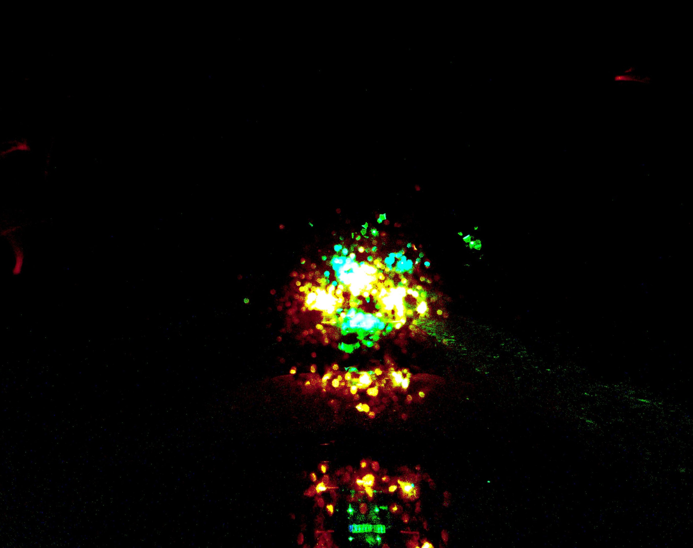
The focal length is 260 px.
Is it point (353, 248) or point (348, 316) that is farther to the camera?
point (353, 248)

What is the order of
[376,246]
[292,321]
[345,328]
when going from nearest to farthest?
[345,328] → [292,321] → [376,246]

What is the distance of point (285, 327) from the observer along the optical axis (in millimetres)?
7662

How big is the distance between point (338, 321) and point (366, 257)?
1761 inches

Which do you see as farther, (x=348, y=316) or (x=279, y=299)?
(x=279, y=299)

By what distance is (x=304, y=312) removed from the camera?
10.8 meters

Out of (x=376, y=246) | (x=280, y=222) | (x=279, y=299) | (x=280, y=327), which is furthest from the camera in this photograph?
(x=280, y=222)

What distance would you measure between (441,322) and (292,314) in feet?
19.1

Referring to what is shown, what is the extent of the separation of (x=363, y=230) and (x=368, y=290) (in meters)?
45.7

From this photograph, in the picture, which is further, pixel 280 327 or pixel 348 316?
pixel 280 327

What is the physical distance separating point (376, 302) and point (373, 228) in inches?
1791

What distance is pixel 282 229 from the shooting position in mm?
67568

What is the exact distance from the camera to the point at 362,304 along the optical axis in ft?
15.8

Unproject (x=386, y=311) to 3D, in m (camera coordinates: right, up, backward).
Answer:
(0.66, -0.72, -4.80)

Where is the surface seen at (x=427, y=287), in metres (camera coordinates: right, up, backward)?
(3.79, -0.71, -12.81)

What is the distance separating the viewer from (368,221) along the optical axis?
5170cm

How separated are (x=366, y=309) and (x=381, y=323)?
373mm

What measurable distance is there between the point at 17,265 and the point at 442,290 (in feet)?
54.9

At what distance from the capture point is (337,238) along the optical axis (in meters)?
50.8

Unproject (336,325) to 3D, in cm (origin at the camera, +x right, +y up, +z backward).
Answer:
(-27, -98, -486)

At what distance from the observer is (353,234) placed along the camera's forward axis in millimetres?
50040

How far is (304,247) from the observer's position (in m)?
72.0

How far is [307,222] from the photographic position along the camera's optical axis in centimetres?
7579
